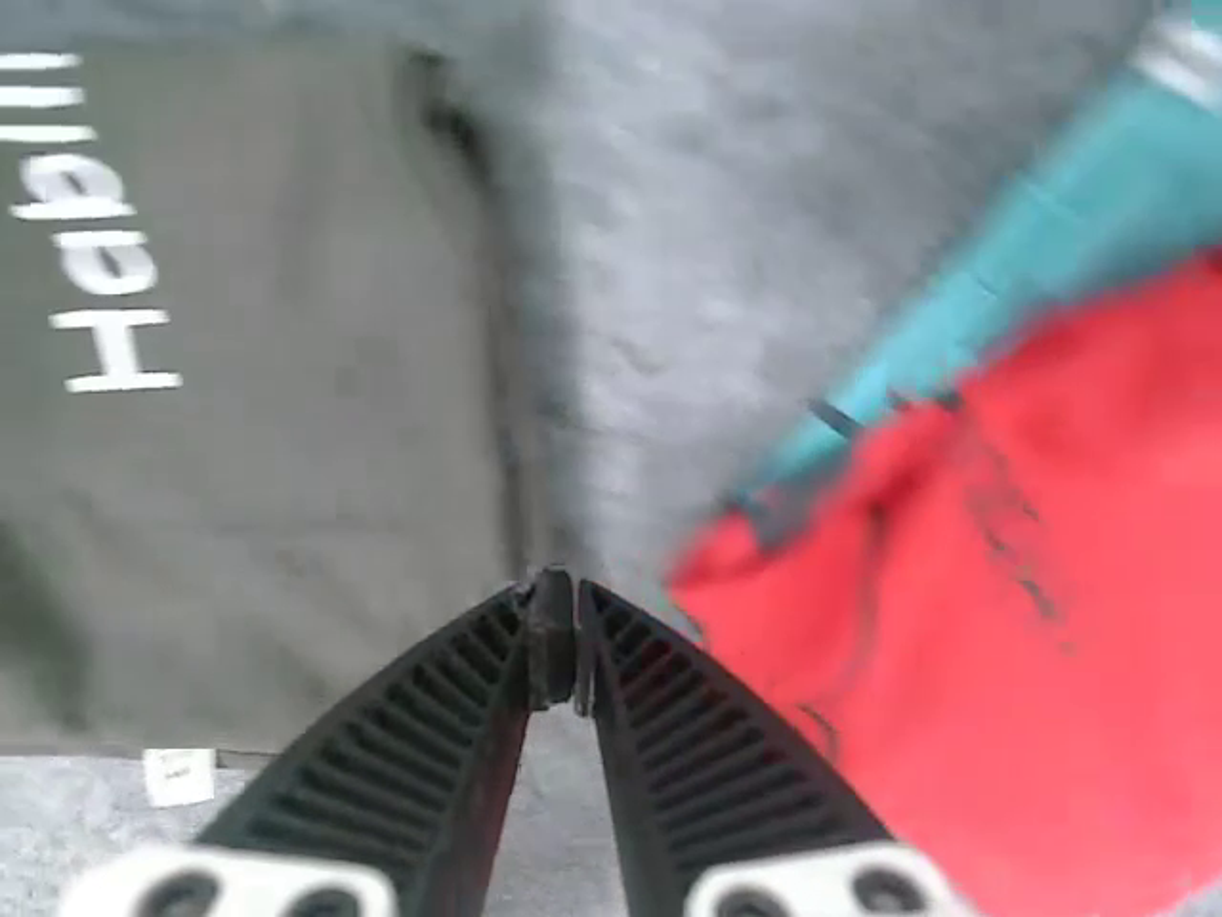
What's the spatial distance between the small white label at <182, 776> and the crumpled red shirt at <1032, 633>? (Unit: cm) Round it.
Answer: 23
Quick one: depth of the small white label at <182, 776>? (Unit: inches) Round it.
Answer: 10
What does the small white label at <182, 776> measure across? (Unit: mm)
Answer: 22
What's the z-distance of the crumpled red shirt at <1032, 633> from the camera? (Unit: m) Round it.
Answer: 0.19
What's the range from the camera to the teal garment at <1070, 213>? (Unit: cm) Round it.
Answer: 18
